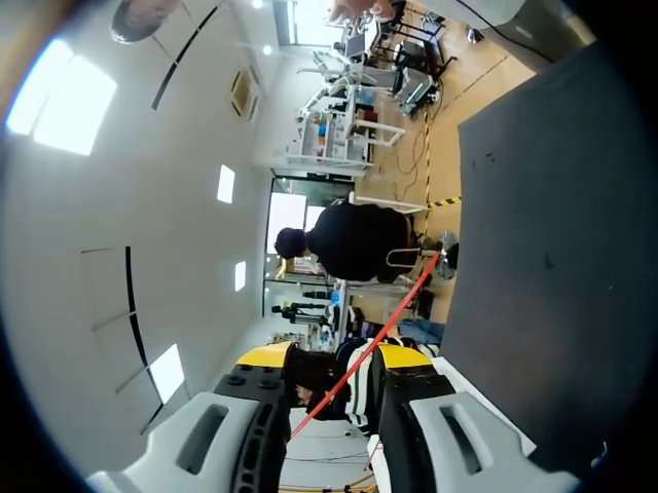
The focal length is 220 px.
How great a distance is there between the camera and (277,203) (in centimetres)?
205.5

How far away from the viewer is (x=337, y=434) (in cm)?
210.1

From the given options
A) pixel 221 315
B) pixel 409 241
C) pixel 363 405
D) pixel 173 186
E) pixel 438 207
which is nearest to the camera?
pixel 363 405

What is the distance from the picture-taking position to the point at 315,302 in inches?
204.89

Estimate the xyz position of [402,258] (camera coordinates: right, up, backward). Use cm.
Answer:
(43.5, -4.4, -134.7)

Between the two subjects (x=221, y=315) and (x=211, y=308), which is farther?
(x=221, y=315)

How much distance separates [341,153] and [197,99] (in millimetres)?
2992

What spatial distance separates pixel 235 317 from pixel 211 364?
1344 mm

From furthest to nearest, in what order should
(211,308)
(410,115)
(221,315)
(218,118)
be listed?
(221,315) → (211,308) → (218,118) → (410,115)

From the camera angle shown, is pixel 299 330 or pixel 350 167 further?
pixel 299 330

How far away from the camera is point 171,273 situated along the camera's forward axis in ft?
6.598

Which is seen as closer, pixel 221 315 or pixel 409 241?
pixel 409 241

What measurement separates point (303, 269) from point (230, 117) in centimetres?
416.3

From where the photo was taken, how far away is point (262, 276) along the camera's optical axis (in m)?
5.666

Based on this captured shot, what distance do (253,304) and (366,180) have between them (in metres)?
4.139

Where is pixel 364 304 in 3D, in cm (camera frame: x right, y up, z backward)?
(53.4, -95.4, -379.7)

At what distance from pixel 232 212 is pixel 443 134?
3551 millimetres

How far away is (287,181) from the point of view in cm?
550.2

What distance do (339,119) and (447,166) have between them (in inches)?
130.86

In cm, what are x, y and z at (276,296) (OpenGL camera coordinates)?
(-161.0, -122.9, -571.5)

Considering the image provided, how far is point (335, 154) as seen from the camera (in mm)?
4111

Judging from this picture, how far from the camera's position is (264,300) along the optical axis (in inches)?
223.73

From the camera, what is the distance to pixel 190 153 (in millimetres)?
2001
